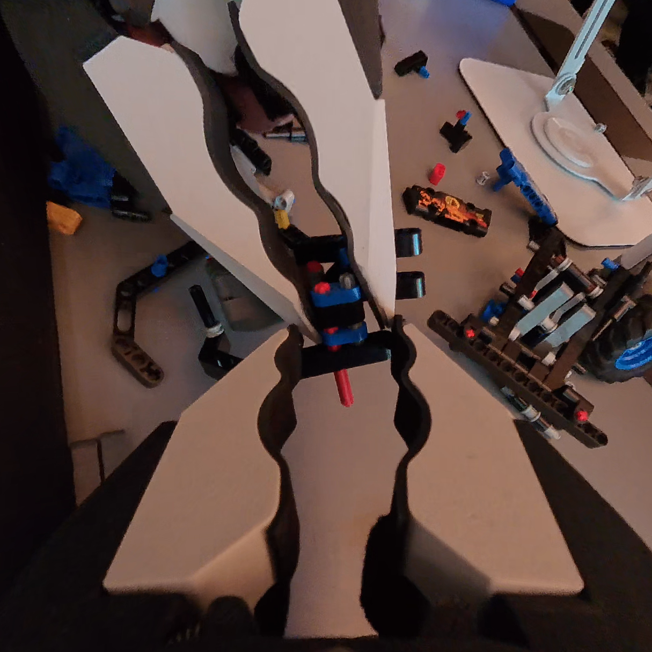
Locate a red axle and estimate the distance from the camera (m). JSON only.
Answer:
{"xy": [343, 387], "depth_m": 0.147}

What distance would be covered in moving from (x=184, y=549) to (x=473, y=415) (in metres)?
0.063

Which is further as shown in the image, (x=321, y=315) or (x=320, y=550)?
(x=320, y=550)

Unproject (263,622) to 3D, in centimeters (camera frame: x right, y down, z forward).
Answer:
(-2.2, 10.4, 14.2)

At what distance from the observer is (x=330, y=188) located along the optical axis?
5.00 inches

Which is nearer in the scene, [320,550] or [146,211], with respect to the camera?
[320,550]

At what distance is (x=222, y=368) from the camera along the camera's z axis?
6.59 inches

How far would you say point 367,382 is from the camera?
0.211m

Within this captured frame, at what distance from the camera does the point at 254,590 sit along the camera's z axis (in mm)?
68

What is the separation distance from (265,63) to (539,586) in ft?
0.428

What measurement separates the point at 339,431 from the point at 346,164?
0.374ft

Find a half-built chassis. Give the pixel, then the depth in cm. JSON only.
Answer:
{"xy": [537, 351], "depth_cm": 22.7}

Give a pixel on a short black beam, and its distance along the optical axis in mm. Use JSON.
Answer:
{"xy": [344, 353], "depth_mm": 138}

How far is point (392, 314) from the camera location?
5.58 inches

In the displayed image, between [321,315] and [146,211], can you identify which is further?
[146,211]

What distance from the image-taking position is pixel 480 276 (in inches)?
11.24

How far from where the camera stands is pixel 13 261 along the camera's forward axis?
0.166 metres

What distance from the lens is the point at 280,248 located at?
0.470 ft

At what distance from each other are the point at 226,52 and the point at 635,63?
7.992 feet

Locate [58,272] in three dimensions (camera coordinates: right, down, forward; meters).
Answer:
(-0.111, -0.021, 0.190)
